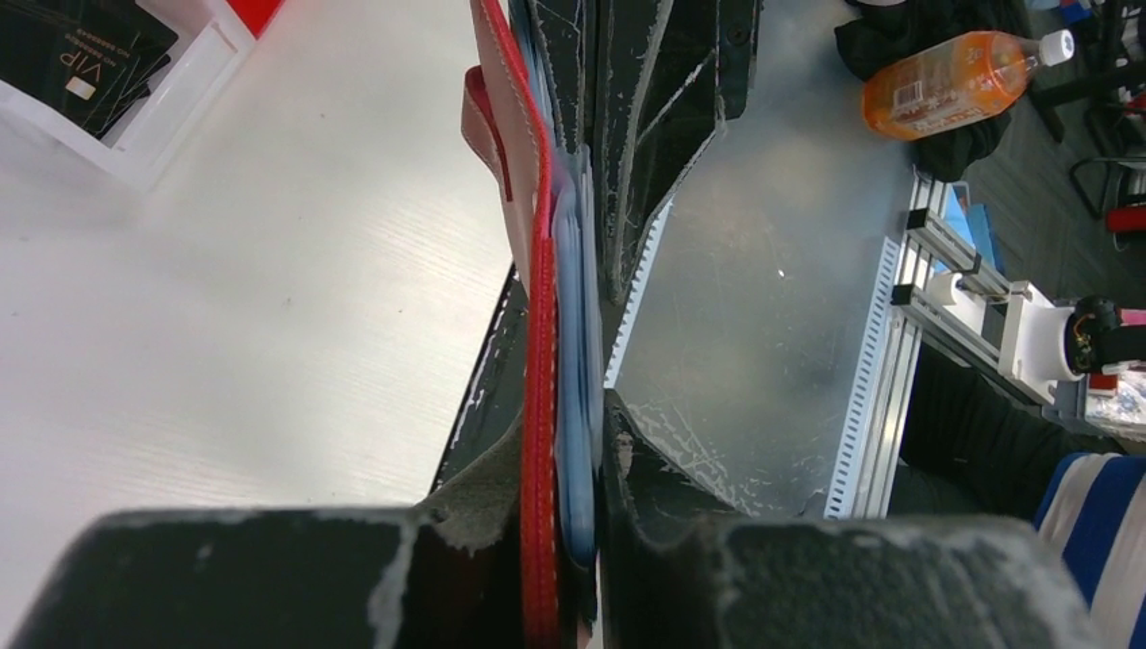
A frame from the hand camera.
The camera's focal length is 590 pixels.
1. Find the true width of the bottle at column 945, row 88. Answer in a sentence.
A gripper closing on the bottle at column 945, row 88 needs an opening of about 95 millimetres.
